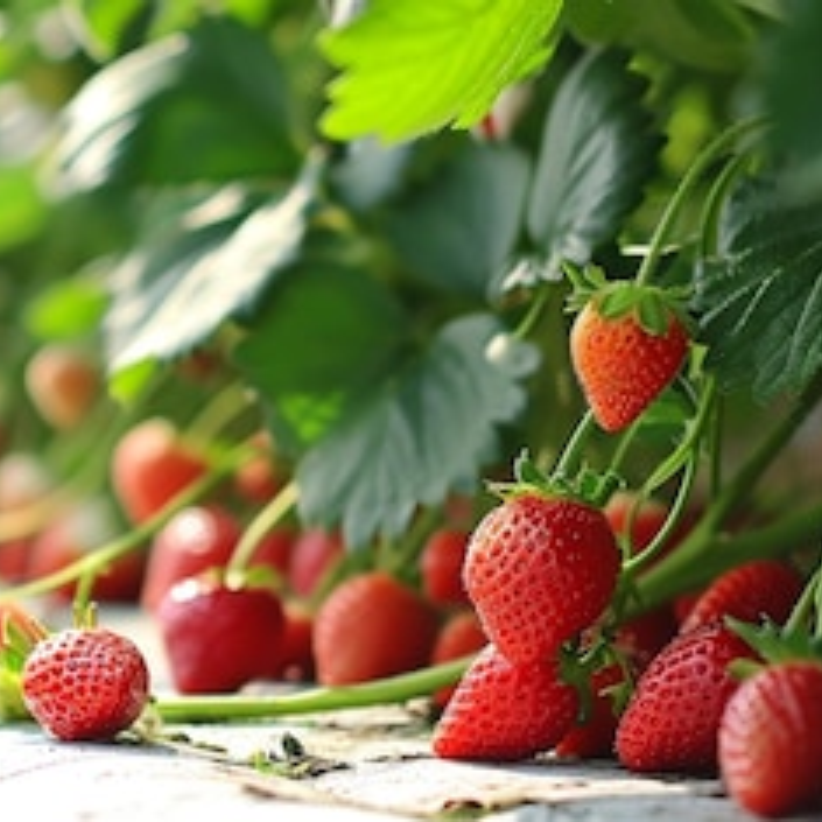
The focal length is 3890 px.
depth reading for the red strawberry at x=540, y=571 (cm) = 78
the red strawberry at x=540, y=571 real width (cm) = 3
